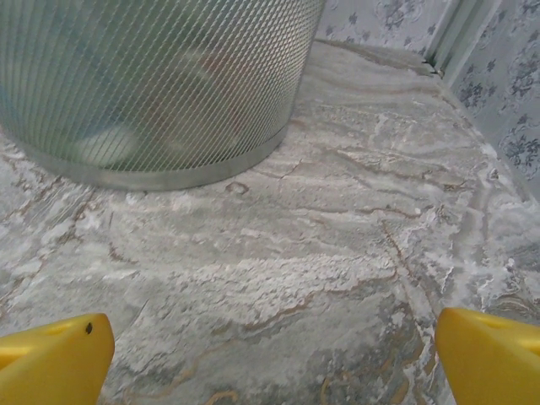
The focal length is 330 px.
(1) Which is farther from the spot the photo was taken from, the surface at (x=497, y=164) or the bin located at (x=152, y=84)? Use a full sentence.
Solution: Looking at the surface at (x=497, y=164) and the bin located at (x=152, y=84), the one further back is the surface at (x=497, y=164).
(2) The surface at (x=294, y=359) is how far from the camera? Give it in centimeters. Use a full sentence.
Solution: Measured from the camera, the surface at (x=294, y=359) is 14.8 centimeters away.
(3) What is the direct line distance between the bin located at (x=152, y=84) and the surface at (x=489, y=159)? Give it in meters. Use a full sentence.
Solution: The distance of the bin located at (x=152, y=84) from the surface at (x=489, y=159) is about 0.277 meters.
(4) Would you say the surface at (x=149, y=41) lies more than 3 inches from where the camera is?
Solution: yes
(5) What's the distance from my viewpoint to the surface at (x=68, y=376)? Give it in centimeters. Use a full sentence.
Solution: The surface at (x=68, y=376) sits 7.5 centimeters from the camera.
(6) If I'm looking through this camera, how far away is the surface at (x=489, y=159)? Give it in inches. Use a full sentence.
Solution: The surface at (x=489, y=159) has a depth from the camera of 11.1 inches.
